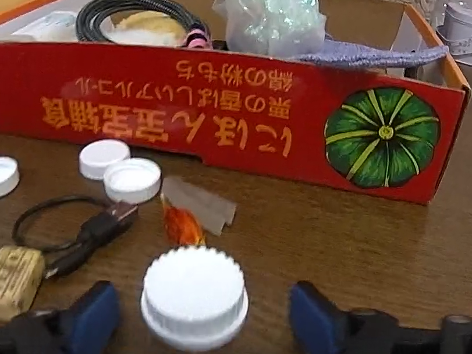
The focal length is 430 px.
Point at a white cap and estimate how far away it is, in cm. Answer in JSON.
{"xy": [195, 301], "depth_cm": 14.9}
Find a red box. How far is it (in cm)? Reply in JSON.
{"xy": [376, 133], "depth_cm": 20.1}
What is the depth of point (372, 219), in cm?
21.0
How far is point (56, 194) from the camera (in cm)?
22.6
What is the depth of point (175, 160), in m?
0.251
